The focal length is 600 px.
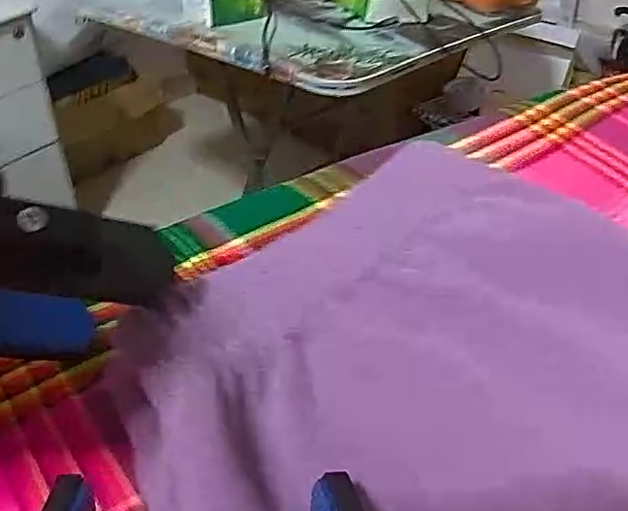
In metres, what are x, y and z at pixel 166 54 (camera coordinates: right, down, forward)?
(-0.449, -0.654, 1.795)

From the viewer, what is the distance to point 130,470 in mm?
138

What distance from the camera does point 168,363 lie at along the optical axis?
133 mm

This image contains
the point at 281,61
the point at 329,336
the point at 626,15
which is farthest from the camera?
the point at 626,15

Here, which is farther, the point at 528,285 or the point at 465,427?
the point at 528,285

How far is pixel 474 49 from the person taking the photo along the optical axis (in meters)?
1.378

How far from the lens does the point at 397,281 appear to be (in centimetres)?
15.8

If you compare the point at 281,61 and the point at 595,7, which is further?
the point at 595,7

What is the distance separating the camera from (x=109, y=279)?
119mm

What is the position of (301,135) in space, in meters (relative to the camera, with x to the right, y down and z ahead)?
(-0.025, -0.311, 1.522)

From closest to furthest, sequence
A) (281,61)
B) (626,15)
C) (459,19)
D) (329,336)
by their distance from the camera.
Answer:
(329,336), (281,61), (459,19), (626,15)

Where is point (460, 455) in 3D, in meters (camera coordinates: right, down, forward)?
(0.034, 0.043, 0.125)

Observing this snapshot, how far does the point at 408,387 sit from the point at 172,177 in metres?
1.410

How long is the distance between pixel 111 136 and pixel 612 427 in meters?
1.498

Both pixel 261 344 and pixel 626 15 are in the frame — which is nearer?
pixel 261 344

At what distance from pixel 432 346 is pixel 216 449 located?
0.059 meters

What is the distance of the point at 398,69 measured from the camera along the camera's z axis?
670 mm

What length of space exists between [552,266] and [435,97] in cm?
128.6

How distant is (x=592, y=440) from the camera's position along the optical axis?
0.128 metres

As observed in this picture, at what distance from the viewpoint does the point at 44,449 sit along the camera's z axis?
14.1 cm

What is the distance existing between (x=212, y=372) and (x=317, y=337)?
28 mm

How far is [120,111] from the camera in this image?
144.5cm

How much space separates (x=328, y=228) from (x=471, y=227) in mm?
43
